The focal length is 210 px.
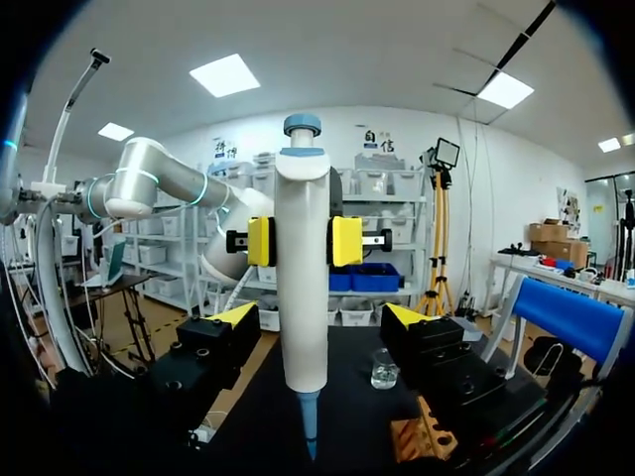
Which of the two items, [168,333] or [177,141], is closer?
[168,333]

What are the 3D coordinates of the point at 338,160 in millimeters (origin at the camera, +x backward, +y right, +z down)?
(-2331, 197, -837)

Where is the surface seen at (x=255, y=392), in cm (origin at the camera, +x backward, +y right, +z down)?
(-33.6, -14.3, 34.4)

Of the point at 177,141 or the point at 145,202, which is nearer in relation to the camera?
the point at 145,202

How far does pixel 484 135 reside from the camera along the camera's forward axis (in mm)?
2078

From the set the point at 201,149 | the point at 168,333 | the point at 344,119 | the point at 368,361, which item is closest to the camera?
the point at 368,361

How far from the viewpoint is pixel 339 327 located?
26.90 inches

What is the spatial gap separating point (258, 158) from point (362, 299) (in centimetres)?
180.5

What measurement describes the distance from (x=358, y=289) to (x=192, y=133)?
322.5cm

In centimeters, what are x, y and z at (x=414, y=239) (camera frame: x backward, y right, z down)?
(-212.0, 100.3, 7.9)

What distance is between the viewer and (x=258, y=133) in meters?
2.444

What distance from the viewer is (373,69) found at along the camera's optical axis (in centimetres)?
155.9

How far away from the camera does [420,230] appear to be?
2.037m

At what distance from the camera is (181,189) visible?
1.517ft

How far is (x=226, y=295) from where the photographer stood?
79.82 inches

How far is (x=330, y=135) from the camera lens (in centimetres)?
233.5

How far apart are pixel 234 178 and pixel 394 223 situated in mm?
1571

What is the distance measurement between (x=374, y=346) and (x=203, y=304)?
89.84 inches

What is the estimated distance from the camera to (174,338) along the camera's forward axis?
1.474m

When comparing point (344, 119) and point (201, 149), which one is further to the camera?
point (201, 149)

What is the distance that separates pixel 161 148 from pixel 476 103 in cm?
299.6

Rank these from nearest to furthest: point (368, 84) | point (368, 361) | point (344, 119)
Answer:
point (368, 361), point (368, 84), point (344, 119)

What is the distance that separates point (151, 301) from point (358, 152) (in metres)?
3.480
